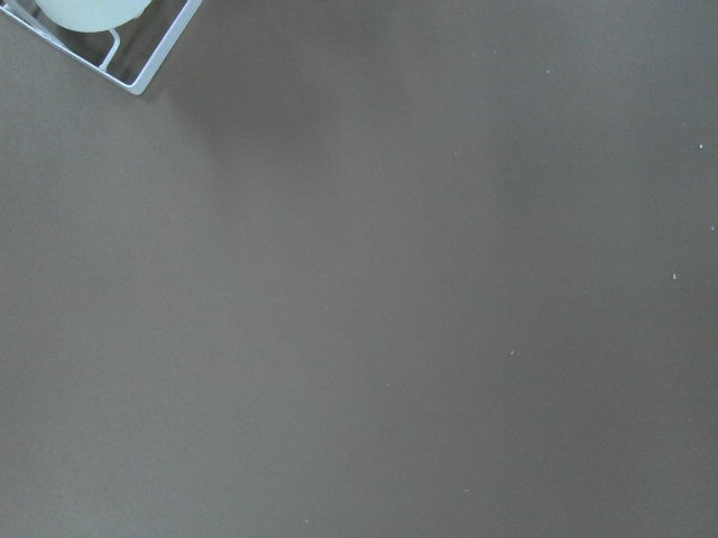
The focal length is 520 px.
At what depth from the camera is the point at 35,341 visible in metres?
0.36

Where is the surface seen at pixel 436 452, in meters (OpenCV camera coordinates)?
(0.054, 0.126, 0.363)

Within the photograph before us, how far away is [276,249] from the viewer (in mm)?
364

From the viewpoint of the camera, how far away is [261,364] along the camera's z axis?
0.36 metres

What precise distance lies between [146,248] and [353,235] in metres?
0.14

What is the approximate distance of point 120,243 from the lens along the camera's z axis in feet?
1.18

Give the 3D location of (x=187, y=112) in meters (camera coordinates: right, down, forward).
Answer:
(-0.120, -0.112, 0.366)

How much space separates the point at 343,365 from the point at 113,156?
21.6 cm

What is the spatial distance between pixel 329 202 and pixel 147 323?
0.494 ft

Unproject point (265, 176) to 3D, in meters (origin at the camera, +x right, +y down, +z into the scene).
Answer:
(-0.066, -0.067, 0.366)

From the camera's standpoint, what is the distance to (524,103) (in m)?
0.38

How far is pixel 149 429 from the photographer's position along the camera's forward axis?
35.6 cm

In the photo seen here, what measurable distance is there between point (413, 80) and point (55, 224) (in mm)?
269

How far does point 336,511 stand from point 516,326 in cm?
18.0

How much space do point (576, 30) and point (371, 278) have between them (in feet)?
0.77

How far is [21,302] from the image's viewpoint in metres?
0.36

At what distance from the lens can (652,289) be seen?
1.226ft

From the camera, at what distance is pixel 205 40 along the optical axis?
1.207ft
